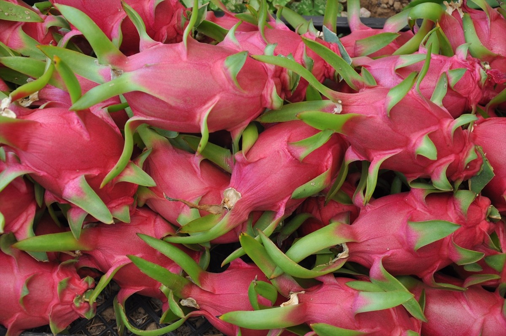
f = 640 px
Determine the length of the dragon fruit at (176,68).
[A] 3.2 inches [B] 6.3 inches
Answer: B
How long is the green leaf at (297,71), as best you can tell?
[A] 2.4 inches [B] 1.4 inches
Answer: A
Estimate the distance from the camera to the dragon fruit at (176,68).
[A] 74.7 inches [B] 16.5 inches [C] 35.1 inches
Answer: B
